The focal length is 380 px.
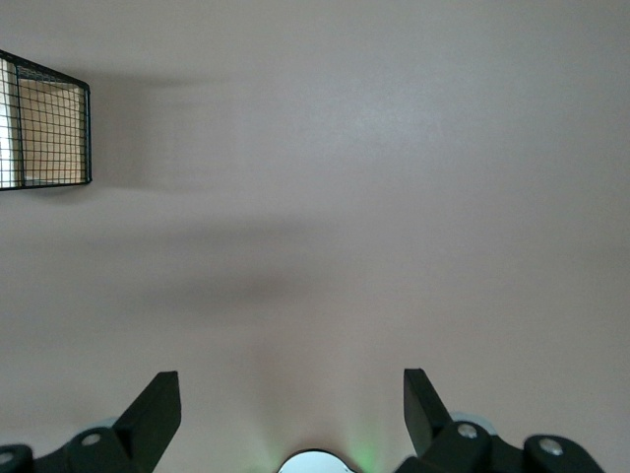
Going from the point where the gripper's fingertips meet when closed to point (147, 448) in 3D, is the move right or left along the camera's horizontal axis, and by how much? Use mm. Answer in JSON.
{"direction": "left", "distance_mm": 44}

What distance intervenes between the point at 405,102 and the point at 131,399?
712 millimetres

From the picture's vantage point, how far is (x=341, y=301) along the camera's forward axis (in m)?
0.661

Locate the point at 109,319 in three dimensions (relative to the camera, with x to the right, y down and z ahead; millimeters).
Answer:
(-369, 145, 671)

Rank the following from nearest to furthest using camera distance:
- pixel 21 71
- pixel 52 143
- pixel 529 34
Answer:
pixel 21 71
pixel 52 143
pixel 529 34

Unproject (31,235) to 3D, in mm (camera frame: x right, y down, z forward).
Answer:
(-489, -5, 644)

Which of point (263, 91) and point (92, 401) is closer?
point (263, 91)

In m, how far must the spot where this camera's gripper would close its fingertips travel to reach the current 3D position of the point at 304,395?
0.580

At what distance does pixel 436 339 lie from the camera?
67.3 centimetres

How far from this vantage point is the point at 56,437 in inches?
28.22

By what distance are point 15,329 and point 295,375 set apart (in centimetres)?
51.0

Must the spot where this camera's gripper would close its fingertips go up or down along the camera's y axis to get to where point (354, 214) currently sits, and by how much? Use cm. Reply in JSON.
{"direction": "up", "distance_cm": 9.9}

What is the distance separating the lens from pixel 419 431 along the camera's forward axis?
125 millimetres

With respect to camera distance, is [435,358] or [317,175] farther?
[435,358]

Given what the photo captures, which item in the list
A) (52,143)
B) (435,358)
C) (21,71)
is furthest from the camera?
(435,358)

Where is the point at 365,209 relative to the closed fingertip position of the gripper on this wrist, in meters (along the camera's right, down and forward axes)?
(0.090, -0.107, 0.467)

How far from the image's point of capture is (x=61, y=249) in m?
0.648

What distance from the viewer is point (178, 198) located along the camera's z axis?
630 millimetres

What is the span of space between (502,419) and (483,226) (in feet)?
1.212

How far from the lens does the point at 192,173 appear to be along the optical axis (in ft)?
2.041

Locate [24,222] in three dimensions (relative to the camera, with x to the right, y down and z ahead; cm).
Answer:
(-49.8, -2.7, 64.0)

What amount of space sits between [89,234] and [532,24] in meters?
0.787

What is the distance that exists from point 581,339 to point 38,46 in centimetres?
102.4

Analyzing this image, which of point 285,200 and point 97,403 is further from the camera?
point 97,403

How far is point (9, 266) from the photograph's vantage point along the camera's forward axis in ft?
2.148

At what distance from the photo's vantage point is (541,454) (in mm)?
92
